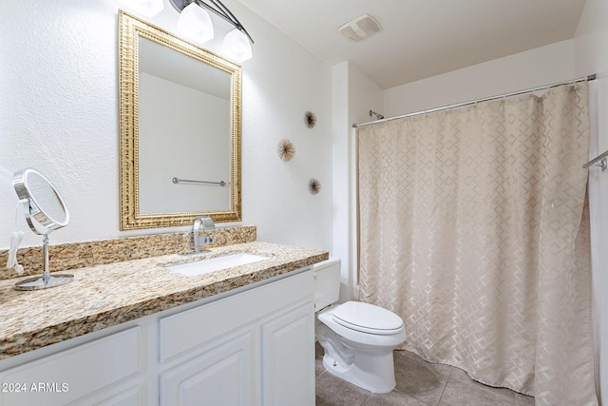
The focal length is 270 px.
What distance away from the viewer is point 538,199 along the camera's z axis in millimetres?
1598

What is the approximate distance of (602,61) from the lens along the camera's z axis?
1288mm

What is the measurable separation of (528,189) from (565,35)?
1207 mm

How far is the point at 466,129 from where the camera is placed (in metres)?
1.80

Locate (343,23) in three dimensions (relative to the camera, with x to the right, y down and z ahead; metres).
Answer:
(0.26, -1.17, 1.77)

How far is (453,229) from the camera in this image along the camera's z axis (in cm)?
188

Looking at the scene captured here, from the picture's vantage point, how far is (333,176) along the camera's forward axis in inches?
92.0

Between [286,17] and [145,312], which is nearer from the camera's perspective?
[145,312]

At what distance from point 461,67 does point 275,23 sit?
1.66 metres

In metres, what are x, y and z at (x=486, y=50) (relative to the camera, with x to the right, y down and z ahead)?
(1.40, -1.17, 2.08)

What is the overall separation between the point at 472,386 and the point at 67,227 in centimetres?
228

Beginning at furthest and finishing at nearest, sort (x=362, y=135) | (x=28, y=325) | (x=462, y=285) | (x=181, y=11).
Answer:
1. (x=362, y=135)
2. (x=462, y=285)
3. (x=181, y=11)
4. (x=28, y=325)

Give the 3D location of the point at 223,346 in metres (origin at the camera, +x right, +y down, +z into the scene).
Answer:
(-0.26, 0.47, 0.89)

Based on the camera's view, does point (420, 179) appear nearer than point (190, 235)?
No

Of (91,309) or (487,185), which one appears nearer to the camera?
(91,309)

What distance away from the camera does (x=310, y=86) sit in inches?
82.7

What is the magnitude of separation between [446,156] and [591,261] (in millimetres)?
931

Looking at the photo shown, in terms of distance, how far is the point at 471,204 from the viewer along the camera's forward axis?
178 centimetres

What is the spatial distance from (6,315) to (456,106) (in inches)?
89.0

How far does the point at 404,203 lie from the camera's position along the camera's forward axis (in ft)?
6.78

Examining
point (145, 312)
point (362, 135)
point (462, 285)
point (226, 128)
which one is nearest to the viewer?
point (145, 312)

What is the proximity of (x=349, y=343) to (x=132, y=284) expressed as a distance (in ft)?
4.45

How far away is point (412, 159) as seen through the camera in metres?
2.03
